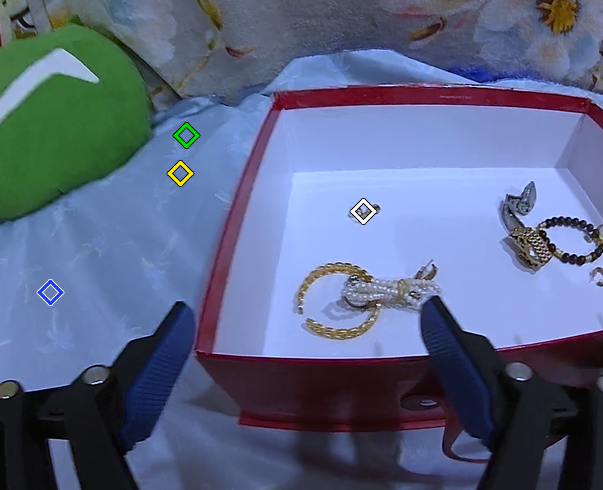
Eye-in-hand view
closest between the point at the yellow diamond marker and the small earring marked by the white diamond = The small earring marked by the white diamond.
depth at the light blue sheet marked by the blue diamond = 0.266 m.
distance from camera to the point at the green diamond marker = 0.416 m.
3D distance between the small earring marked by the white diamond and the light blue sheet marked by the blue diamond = 0.305 m.
